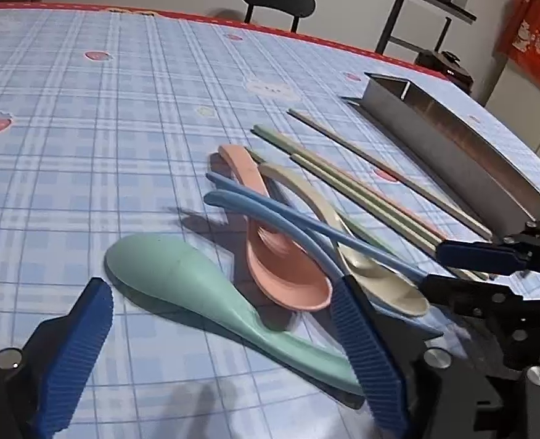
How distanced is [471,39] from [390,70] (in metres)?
1.497

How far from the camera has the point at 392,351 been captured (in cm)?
8.1

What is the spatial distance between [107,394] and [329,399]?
96 millimetres

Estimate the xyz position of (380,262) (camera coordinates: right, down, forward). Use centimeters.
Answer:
(6.4, 2.5, 21.2)

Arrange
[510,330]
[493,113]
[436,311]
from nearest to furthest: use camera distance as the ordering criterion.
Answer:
[510,330], [436,311], [493,113]

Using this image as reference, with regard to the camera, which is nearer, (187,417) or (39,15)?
(187,417)

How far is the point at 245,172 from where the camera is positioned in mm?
231

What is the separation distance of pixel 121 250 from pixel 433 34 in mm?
1871

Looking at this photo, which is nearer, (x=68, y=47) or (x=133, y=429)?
(x=133, y=429)

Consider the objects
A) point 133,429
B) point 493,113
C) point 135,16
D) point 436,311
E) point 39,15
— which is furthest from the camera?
point 493,113

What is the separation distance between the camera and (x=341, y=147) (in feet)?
1.114

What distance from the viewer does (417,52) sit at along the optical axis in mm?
1599

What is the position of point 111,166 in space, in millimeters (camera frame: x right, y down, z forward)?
(-100, -33, 224)

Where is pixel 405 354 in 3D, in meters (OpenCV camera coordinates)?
(0.032, 0.031, 0.080)

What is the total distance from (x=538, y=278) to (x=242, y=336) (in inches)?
11.55

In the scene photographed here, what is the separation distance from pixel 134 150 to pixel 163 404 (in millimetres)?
170

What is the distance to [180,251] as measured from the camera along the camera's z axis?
16.8 cm

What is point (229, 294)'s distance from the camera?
16.6cm

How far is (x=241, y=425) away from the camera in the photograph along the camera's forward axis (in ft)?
0.454

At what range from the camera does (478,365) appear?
7.73 inches

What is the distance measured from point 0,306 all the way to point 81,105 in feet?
0.608

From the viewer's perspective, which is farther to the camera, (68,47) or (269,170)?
(68,47)

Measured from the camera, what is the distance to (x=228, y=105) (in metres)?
0.331
